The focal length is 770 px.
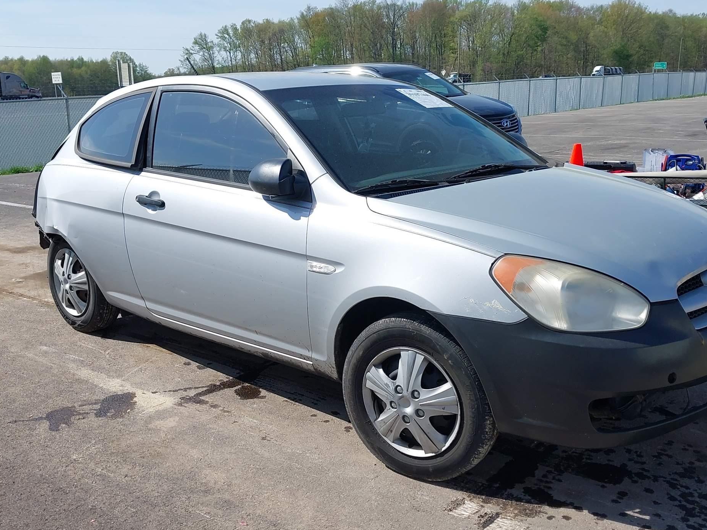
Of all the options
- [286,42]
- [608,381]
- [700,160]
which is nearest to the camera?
[608,381]

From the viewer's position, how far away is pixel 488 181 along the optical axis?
3.73m

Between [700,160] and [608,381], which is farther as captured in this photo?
[700,160]

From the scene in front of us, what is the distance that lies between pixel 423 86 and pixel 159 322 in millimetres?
8972

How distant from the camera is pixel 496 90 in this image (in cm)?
2907

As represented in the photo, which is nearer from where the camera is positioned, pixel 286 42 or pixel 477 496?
pixel 477 496

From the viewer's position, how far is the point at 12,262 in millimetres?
7486

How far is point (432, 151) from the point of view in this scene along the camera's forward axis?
159 inches

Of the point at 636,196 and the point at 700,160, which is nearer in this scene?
the point at 636,196

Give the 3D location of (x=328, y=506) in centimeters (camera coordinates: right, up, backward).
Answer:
(-10, -97, -312)

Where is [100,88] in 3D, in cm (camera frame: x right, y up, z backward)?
(-2028, 1416, -6128)

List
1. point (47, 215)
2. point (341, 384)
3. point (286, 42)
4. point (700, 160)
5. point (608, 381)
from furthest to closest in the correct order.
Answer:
point (286, 42) > point (700, 160) > point (47, 215) > point (341, 384) > point (608, 381)

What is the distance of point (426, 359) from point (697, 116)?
2927 centimetres

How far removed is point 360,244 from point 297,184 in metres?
0.48

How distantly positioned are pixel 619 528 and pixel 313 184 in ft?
6.27

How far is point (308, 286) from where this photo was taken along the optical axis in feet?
11.4

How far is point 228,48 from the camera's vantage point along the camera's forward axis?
41683mm

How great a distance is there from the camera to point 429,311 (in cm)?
300

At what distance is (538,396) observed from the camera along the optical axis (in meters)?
2.85

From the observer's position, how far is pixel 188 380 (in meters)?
4.47

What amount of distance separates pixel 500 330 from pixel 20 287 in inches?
196

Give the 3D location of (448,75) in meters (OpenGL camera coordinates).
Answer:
(8.51, 17.01, -67.73)

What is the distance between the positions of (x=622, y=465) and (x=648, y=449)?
217 millimetres
